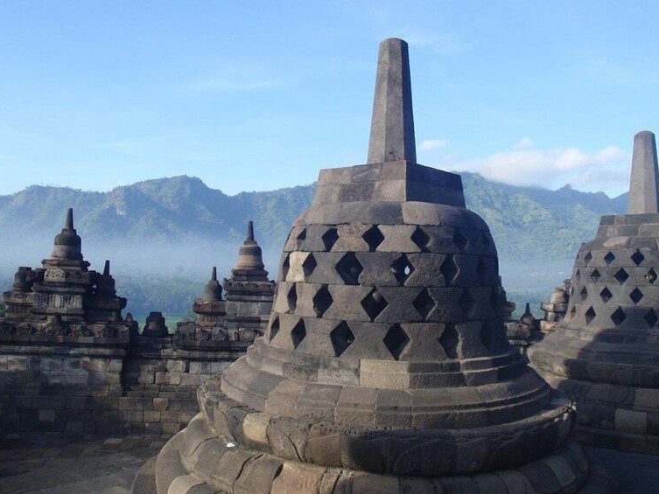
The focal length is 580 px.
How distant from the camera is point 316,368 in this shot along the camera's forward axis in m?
4.19

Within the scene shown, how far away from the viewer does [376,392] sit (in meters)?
3.92

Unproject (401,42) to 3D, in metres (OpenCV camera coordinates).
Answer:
(0.61, -1.73, 4.89)

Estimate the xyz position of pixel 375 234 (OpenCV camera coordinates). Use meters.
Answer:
(0.35, -0.09, 4.34)

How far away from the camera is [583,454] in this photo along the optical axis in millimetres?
4376

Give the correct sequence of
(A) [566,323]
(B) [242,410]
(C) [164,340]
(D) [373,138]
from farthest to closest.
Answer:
(C) [164,340], (A) [566,323], (D) [373,138], (B) [242,410]

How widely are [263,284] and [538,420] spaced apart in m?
13.0

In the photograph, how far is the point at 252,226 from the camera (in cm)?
2129

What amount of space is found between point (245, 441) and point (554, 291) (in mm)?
12137

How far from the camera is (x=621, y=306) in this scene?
286 inches

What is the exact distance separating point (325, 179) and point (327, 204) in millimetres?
245

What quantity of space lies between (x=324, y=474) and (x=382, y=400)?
593 mm

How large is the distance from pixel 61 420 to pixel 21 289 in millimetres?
6198

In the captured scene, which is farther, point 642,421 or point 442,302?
point 642,421

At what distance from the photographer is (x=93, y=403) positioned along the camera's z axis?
30.2 ft

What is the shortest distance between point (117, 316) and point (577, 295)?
963 cm

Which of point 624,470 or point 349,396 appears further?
point 624,470

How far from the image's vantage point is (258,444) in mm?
3966

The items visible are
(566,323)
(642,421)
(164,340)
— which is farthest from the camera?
(164,340)

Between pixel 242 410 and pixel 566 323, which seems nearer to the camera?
pixel 242 410

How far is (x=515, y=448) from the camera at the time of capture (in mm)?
3785

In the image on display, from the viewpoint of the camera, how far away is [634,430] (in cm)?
635

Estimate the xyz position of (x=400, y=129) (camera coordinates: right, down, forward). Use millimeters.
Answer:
(586, -969, 4796)
